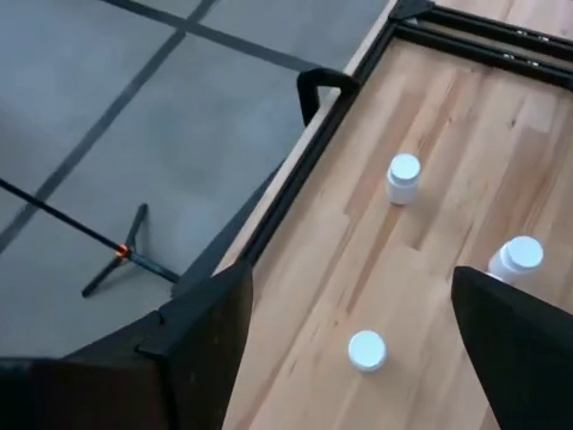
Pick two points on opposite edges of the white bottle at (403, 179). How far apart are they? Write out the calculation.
Actual span ≈ 3.8 cm
Edges: (387, 179), (418, 179)
Span in the image = 418 - 387 = 31 px
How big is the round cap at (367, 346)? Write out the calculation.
Actual span ≈ 3.8 cm
Edges: (367, 331), (367, 370)
Span in the image = 370 - 331 = 39 px
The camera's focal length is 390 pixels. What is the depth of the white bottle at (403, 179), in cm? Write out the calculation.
Depth = focal length * actual span / span in the image = 390 * 3.8 / 31 = 47.8 cm
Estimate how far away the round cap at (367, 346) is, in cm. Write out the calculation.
Depth = focal length * actual span / span in the image = 390 * 3.8 / 39 = 38.0 cm
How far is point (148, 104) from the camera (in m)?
1.770
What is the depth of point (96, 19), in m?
2.048
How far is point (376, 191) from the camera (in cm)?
54.0
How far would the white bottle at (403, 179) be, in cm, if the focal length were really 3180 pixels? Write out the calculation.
Depth = focal length * actual span / span in the image = 3180 * 3.8 / 31 = 389.8 cm
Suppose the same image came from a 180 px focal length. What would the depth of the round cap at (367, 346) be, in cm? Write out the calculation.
Depth = focal length * actual span / span in the image = 180 * 3.8 / 39 = 17.5 cm
